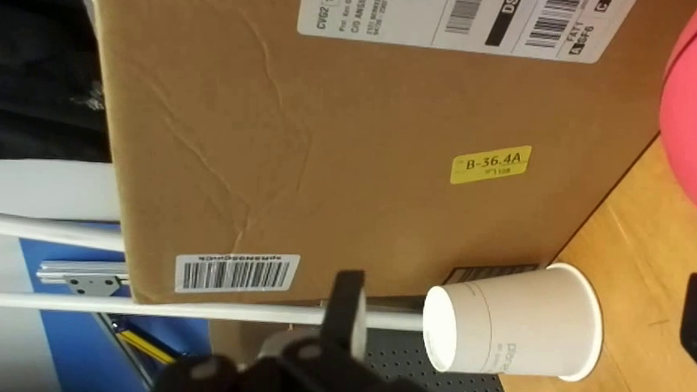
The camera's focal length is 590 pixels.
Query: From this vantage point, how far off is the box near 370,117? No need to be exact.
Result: Around 30 centimetres
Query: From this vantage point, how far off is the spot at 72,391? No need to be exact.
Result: Around 172 centimetres
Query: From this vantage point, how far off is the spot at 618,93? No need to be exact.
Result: Around 32 centimetres
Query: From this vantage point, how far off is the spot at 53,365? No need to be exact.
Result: Around 169 centimetres
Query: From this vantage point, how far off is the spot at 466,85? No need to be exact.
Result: Around 29 centimetres
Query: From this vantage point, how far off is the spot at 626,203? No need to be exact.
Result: Around 38 centimetres
